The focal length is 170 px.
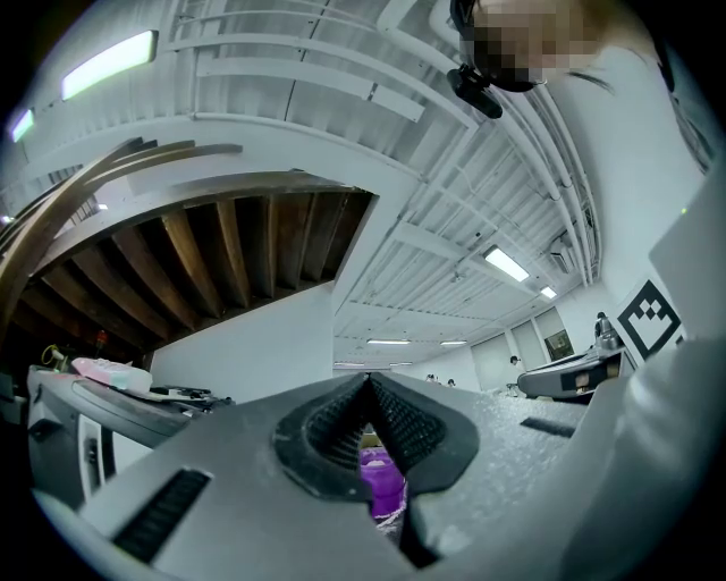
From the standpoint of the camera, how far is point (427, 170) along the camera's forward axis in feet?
3.316

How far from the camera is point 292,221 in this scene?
112.8 cm

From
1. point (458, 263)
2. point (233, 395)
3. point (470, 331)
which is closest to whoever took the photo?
point (233, 395)

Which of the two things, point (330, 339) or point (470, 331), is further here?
point (470, 331)

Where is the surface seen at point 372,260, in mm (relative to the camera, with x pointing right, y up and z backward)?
(86, 295, -1735)

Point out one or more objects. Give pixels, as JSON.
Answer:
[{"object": "tub", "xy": [385, 482]}]

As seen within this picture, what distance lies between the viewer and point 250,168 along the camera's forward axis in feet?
2.514

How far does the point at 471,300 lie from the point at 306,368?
3.290 metres

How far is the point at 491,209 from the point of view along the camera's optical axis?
1482 mm

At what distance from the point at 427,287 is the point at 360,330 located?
2077 millimetres

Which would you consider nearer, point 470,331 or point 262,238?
point 262,238

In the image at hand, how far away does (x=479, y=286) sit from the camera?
2782 mm

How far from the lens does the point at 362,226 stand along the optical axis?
4.706 feet

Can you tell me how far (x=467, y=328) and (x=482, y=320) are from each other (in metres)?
0.540

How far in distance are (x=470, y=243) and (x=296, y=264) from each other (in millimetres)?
2014

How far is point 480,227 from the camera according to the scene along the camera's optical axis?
1697 millimetres

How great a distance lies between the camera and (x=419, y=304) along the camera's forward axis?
3.222 metres

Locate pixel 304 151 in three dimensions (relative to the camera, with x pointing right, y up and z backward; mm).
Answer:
(-357, 826, -834)
